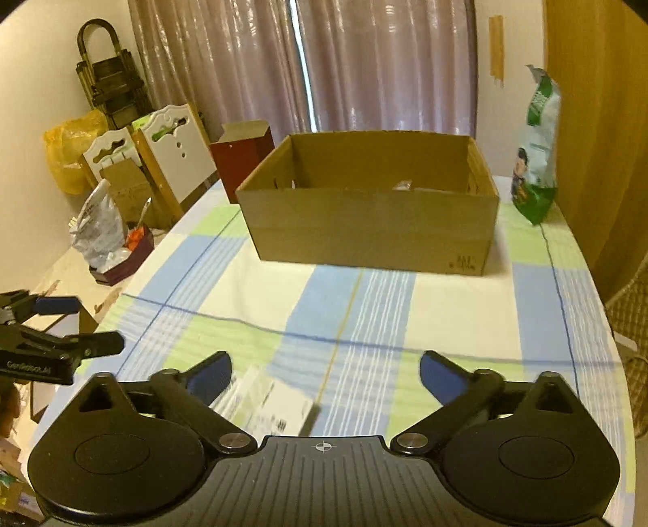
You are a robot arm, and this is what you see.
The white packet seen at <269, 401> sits 0.261 m from the camera.
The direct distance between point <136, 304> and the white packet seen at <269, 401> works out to 0.332 m.
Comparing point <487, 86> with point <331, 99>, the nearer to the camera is point <487, 86>.
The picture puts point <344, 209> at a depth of 0.362 m.
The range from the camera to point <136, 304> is 0.444 m.
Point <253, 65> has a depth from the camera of 1.230 m.
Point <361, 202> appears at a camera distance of 0.348 m.
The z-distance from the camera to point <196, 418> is 0.064 m.
